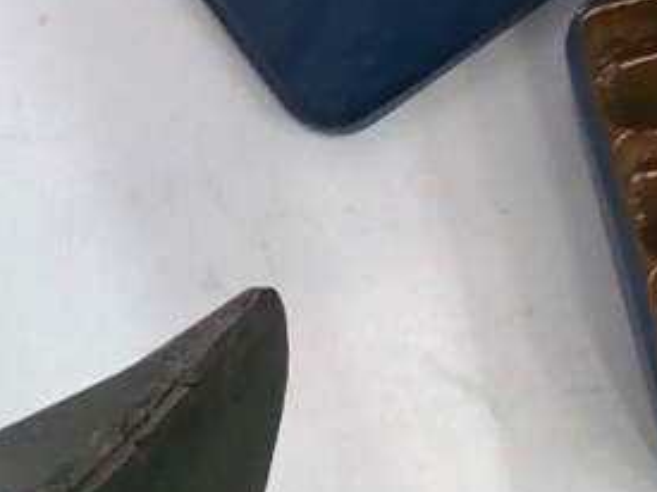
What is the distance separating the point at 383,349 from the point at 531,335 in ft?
0.18

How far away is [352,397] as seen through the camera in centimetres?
37.5

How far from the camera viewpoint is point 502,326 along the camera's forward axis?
364 millimetres

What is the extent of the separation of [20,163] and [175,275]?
0.259 feet

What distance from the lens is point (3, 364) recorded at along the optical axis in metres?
0.41

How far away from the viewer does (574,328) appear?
1.174 feet

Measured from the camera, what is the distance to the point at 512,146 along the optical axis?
0.37 m

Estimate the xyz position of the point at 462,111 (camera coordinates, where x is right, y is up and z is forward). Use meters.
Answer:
(0.051, 0.050, 0.380)

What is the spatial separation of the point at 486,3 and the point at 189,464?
0.30 metres

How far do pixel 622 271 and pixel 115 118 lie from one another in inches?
8.17

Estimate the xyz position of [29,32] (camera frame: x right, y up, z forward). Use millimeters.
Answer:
(-116, 86, 431)

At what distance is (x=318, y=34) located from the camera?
398 millimetres

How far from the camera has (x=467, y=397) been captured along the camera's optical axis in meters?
0.36

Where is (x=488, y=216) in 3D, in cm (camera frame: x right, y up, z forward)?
(5.9, 1.1, 37.2)

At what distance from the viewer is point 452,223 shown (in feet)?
1.23

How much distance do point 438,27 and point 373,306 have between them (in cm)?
10.8

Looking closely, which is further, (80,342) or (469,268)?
(80,342)

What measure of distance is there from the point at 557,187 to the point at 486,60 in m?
0.06

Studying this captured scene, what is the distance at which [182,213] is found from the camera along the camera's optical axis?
0.40 m
